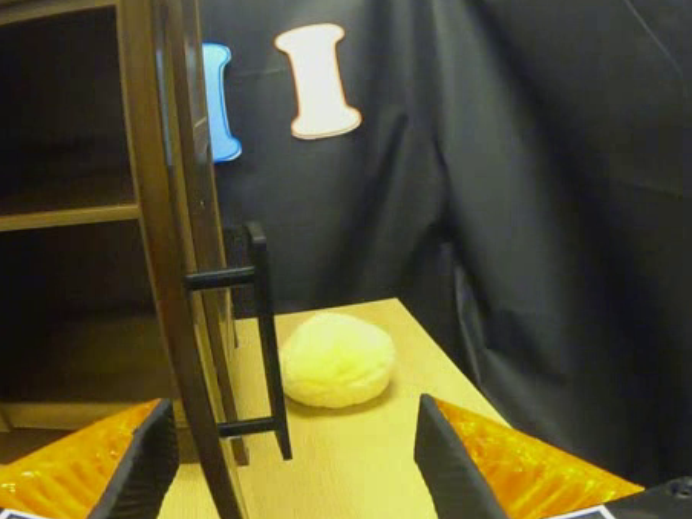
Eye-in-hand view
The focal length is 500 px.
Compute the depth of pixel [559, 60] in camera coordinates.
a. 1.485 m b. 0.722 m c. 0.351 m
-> b
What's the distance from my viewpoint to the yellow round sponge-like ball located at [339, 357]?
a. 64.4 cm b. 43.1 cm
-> a
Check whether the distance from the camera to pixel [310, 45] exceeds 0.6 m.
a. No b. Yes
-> b
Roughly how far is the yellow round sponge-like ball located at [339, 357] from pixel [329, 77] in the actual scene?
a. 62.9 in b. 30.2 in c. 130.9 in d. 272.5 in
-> b
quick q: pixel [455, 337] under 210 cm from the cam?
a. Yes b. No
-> a
